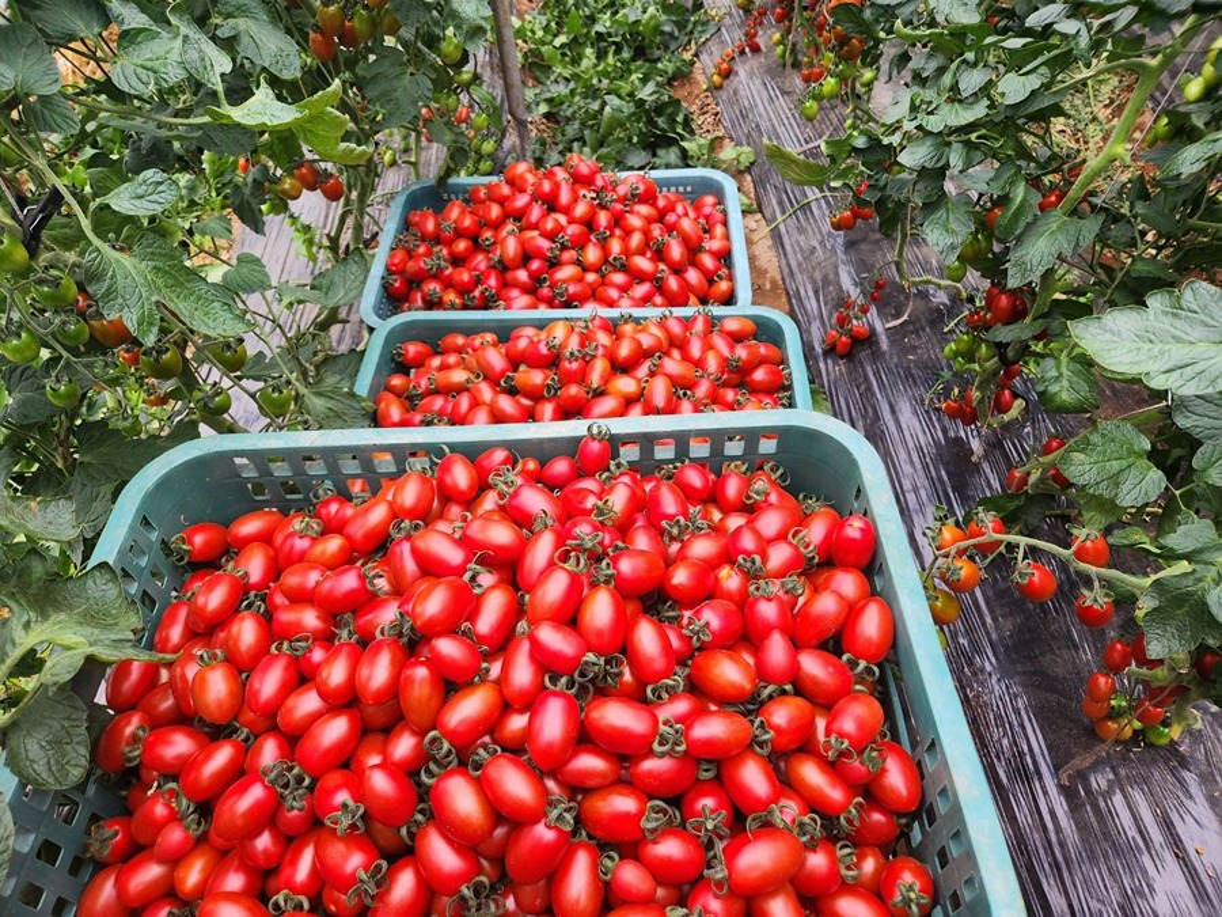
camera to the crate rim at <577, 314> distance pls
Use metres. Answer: ~0.772 metres
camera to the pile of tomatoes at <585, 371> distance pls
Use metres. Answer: ~0.688 metres
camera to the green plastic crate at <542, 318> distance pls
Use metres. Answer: ~0.780 metres
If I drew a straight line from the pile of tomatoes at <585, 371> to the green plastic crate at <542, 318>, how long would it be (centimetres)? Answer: ~11.7 centimetres
